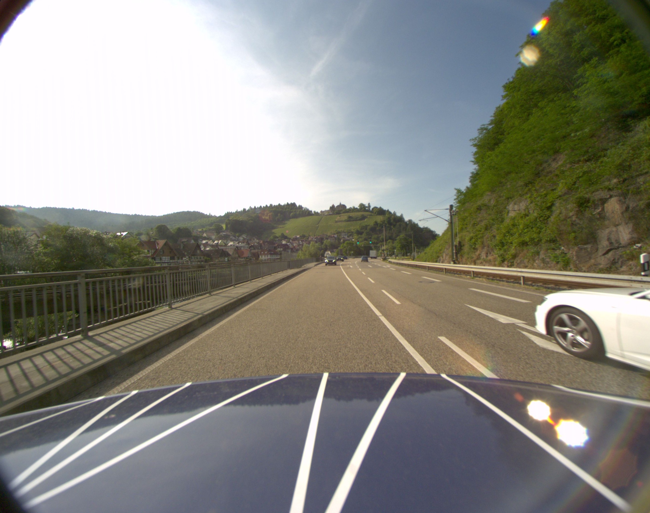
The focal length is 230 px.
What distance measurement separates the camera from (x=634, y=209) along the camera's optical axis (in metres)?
11.2

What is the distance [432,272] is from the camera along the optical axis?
736 inches

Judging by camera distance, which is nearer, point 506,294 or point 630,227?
point 506,294

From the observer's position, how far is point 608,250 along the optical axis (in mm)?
12447

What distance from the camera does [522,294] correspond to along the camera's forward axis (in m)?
8.21

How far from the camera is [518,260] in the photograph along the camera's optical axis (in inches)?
723

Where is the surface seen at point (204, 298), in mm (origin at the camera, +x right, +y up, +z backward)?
(-4601, -1507, -8617)

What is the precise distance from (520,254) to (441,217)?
11442mm

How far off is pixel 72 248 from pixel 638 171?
6512cm

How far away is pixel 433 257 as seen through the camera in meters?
38.4

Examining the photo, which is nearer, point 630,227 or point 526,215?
point 630,227

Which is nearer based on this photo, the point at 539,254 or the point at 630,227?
the point at 630,227

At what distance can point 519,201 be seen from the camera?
1940 cm

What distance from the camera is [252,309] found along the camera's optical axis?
7499mm

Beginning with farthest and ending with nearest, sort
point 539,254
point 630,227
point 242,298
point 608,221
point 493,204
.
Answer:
point 493,204 → point 539,254 → point 608,221 → point 630,227 → point 242,298

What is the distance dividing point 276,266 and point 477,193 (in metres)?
34.1

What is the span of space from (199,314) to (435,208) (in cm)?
2970

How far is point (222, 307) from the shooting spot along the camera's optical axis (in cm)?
701

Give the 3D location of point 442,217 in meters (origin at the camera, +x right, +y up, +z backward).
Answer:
(14.71, 5.25, -28.79)

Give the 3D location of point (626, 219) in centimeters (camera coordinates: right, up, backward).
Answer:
(1513, 201, -1151)

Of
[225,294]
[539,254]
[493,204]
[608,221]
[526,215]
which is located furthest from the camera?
[493,204]

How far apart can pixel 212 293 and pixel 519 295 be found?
11.3 m

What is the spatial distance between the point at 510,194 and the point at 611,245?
400 inches
